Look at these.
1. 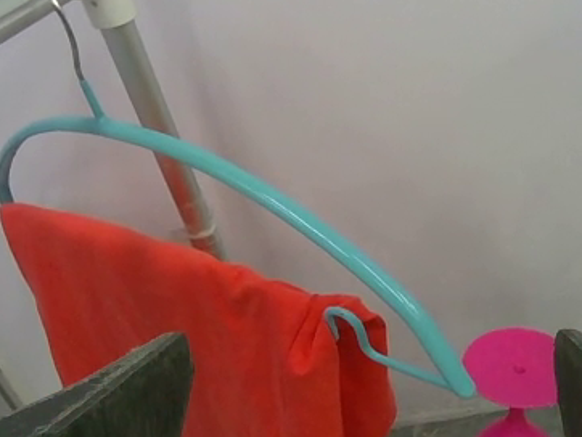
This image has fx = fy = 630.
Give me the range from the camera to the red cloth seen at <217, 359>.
Around 14.8 in
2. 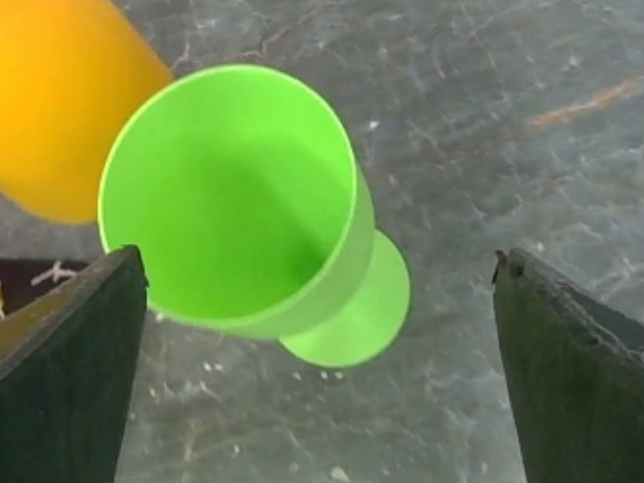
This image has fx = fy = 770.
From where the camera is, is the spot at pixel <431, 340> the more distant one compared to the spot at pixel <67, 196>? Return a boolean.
True
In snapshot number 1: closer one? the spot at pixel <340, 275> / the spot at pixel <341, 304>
The spot at pixel <341, 304>
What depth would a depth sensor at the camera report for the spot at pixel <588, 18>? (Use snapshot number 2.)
Around 15.4 in
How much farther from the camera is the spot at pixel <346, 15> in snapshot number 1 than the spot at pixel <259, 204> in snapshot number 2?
6.6 in
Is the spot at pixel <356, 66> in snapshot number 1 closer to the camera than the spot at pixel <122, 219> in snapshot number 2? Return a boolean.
False
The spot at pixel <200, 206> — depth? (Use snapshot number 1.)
Around 18.0 in
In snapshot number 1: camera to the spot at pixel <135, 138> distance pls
Around 13.2 in
